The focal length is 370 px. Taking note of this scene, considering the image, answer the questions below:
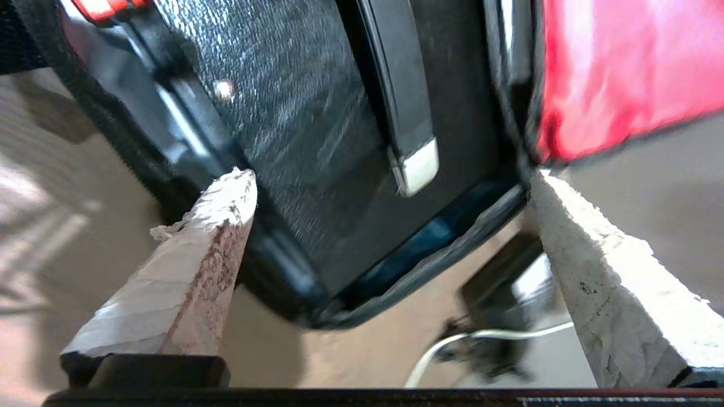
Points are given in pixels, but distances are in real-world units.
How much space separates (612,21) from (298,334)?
1.316ft

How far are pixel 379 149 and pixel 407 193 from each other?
1.53 inches

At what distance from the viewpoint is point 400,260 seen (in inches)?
9.73

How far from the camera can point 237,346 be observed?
0.380 meters

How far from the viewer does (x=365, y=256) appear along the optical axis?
236mm

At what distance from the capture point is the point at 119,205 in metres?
0.273

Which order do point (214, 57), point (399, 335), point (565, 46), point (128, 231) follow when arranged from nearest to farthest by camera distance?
point (214, 57), point (565, 46), point (128, 231), point (399, 335)

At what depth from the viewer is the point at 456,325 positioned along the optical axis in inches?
23.24

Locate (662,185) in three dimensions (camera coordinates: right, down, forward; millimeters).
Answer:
(310, -22, 366)

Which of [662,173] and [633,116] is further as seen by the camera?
[662,173]

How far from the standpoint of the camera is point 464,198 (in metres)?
0.260

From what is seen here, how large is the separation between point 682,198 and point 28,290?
57.6 centimetres

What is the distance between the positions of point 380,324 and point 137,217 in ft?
1.084

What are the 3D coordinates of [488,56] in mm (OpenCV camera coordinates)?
(78, -92, 220)

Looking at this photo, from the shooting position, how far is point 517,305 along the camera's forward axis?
0.548 metres

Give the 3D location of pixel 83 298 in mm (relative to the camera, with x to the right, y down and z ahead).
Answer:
(-216, 72, 280)

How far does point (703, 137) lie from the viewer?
31.0 centimetres

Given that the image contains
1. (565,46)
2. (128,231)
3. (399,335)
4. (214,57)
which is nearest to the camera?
(214,57)

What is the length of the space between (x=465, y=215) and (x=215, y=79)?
183 millimetres

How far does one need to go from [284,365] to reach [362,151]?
0.324 meters

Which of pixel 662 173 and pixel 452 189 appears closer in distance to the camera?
pixel 452 189

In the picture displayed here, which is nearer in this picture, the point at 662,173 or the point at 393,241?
the point at 393,241

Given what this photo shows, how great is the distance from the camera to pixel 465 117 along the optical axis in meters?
0.231
